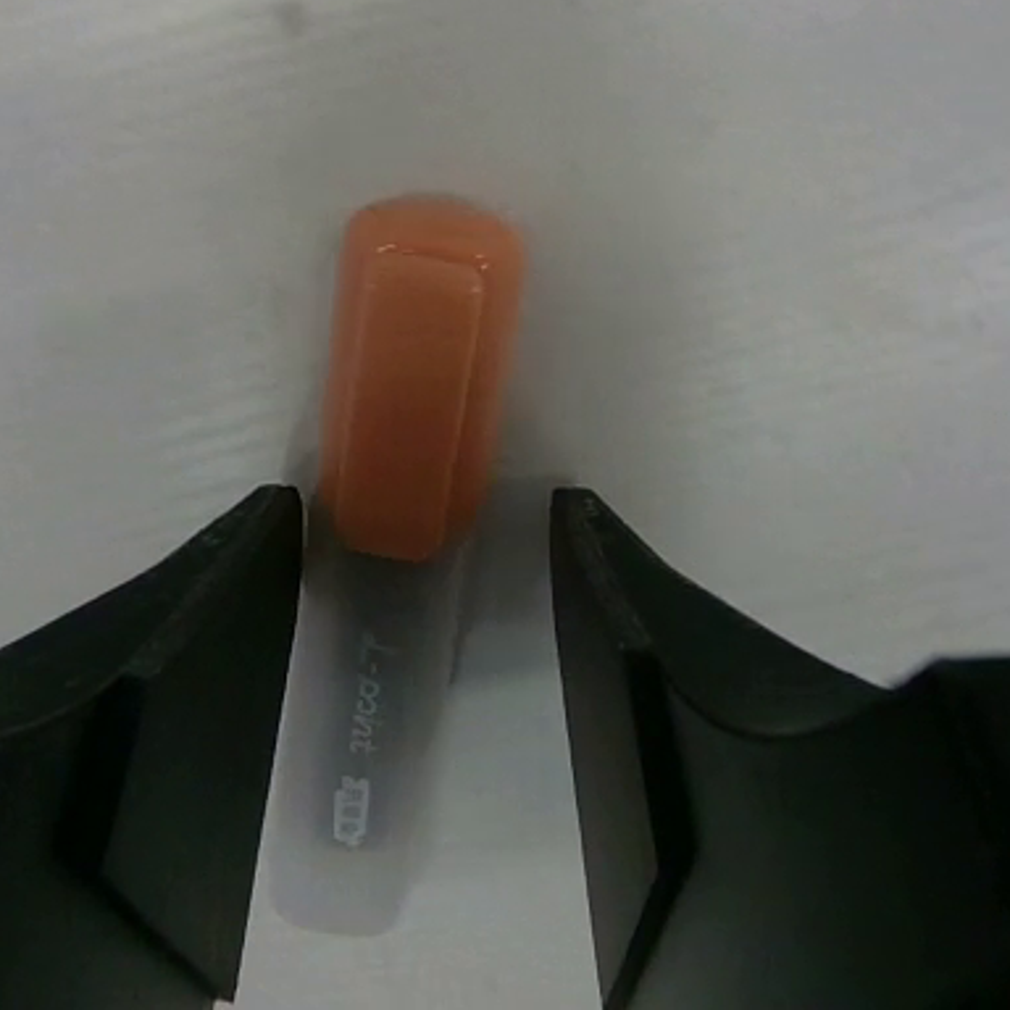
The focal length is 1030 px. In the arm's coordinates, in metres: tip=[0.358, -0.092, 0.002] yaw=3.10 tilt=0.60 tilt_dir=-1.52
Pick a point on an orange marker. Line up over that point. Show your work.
Orange marker: pixel (430, 266)
Where the gripper would land: (422, 504)
Gap right in the picture ≈ 0.003 m
Gap up in the picture ≈ 0.037 m
Picture right, in the arm's axes = (cos(yaw), sin(yaw)) = (cos(3.10), sin(3.10)) = (-0.999, 0.042)
Picture up, in the arm's axes = (-sin(yaw), cos(yaw)) = (-0.042, -0.999)
Move = gap right × picture right + gap up × picture up = 0.003 × (-0.999, 0.042) + 0.037 × (-0.042, -0.999) = (-0.005, -0.037) m
Goal = tip + move = (0.358, -0.092) + (-0.005, -0.037) = (0.353, -0.129) m
Length of the move = √((-0.005)² + (-0.037)²) = 0.037 m
Lined up already (within 0.02 m)? 0.037 ≥ 0.02, so no
